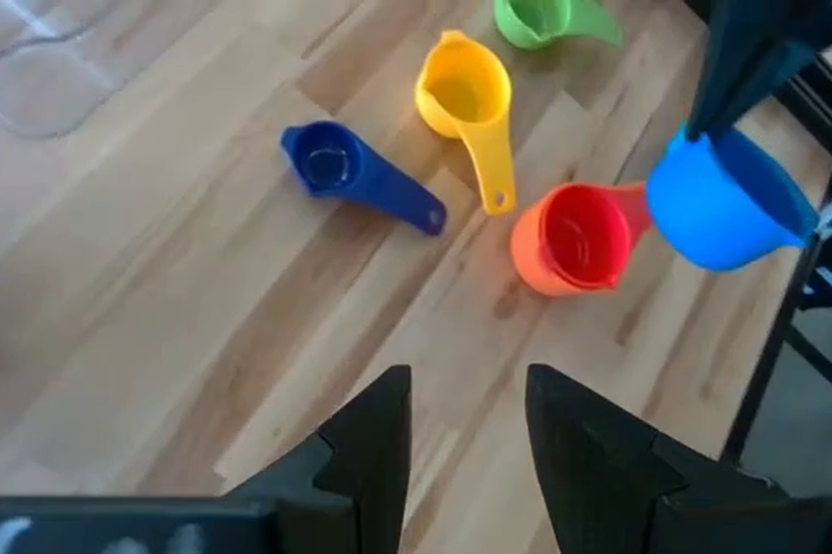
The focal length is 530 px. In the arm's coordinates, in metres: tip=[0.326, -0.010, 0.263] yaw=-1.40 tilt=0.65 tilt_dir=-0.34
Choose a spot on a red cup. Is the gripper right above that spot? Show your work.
Red cup: at (574, 241)
Where the gripper would land: (302, 406)
Gap right in the picture ≈ 0.211 m
Gap up in the picture ≈ 0.134 m
Picture right, in the arm's axes = (cos(yaw), sin(yaw)) = (cos(-1.40), sin(-1.40)) = (0.170, -0.985)
Picture up, in the arm's axes = (-sin(yaw), cos(yaw)) = (0.985, 0.170)
Move = gap right × picture right + gap up × picture up = 0.211 × (0.170, -0.985) + 0.134 × (0.985, 0.170) = (0.168, -0.185) m
Target = tip + move = (0.326, -0.010) + (0.168, -0.185) = (0.494, -0.195) m
Distance to move = √(0.168² + (-0.185)²) = 0.250 m
Lined up (within 0.02 m)? 0.250 ≥ 0.02, so no
